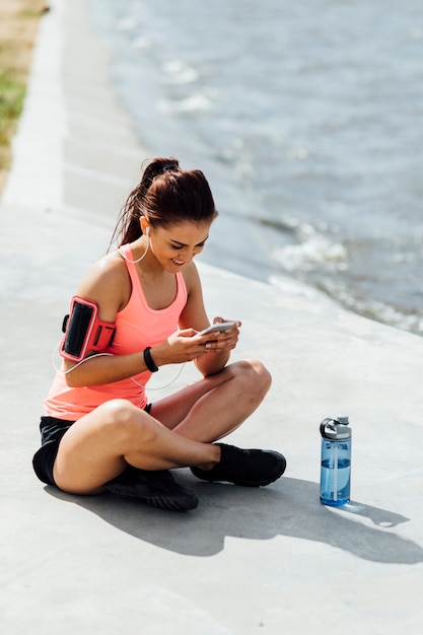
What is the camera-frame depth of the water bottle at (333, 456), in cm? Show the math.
Edges: (335, 417), (337, 507)
True size across the line of sight ≈ 33.5 cm
Size in the image = √((337 - 335)² + (507 - 417)²) = 90 px
Focal length ≈ 1830 px
Distance = focal length × true size / size in the image = 1830 × 33.5 / 90 = 681.2 cm
